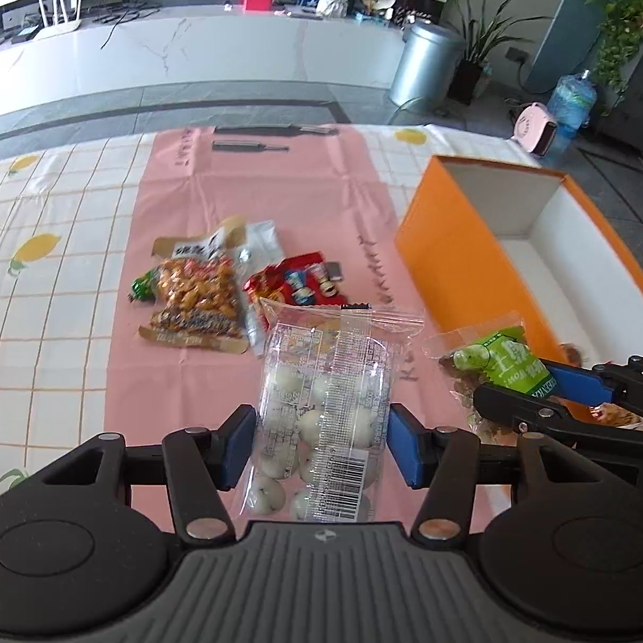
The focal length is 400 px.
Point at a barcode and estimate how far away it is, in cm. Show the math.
Position in the image: (342, 485)
Endpoints: (318, 482), (363, 489)
Size in the image = √((363 − 318)² + (489 − 482)²) = 46 px
Actual size ≈ 1.6 cm
Depth = focal length × actual size ÷ size in the image = 400 × 1.6 ÷ 46 = 13.9 cm
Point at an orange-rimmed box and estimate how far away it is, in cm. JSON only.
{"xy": [492, 239], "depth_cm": 27.6}
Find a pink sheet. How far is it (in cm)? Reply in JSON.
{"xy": [321, 191], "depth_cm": 44.3}
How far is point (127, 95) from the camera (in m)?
1.256
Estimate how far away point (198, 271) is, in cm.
31.1
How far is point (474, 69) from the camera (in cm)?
164.5
